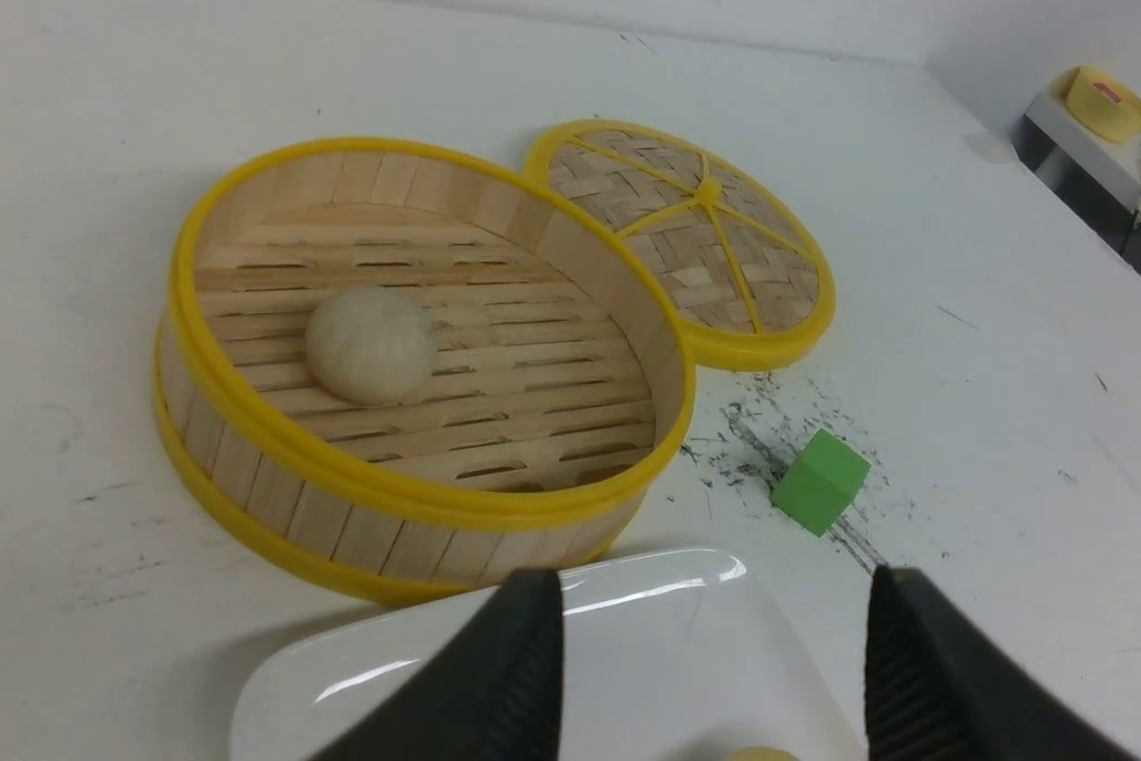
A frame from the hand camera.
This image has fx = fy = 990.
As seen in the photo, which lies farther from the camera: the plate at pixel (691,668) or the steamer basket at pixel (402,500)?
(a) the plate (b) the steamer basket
(a)
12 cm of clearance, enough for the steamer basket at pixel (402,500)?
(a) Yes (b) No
(b)
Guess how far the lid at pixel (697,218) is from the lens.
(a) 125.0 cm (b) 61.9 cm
(b)
